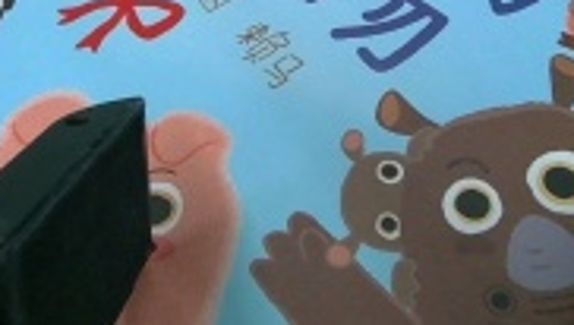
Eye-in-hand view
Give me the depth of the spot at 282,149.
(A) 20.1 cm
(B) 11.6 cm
(B)
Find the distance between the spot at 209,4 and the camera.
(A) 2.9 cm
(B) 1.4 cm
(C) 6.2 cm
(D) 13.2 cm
(D)
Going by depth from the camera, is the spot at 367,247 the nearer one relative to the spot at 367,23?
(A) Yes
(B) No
(A)
